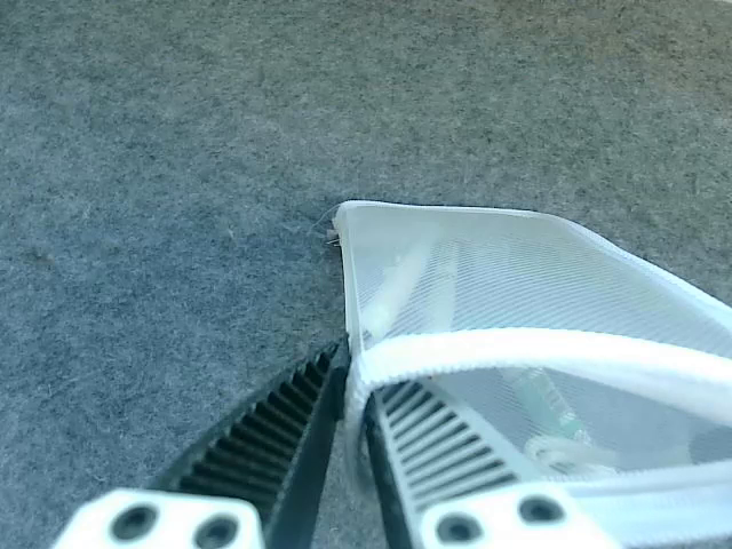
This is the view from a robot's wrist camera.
Measured from the camera, is the spot at pixel x=571, y=515 farther than the spot at pixel x=726, y=113? Write 1 for yes and 0 for no.
0

From where this photo was taken, how far away is the spot at pixel x=357, y=33 (inches)? No need to be exact.
14 inches

Camera-to-spot at pixel x=374, y=114 range (inches)? No need to be exact.
13 inches

In this picture, how far from the camera is the spot at pixel x=379, y=97 (inches)? No need to be exact.
13 inches

How distant is the spot at pixel x=357, y=33 from the spot at pixel x=726, y=113 (inches)? No need to be exact.
10 inches

Would you say the spot at pixel x=333, y=98 lies more than 30 inches from where the camera is? Write 1 for yes and 0 for no.
0

Report the point-to-point distance between the spot at pixel x=679, y=74 and the spot at pixel x=379, y=97. I need it in inches. No need to be exact.
8 inches

Please estimate how far the spot at pixel x=571, y=515 lies from the spot at pixel x=333, y=98. I need it in inches. No need to be exact.
12 inches

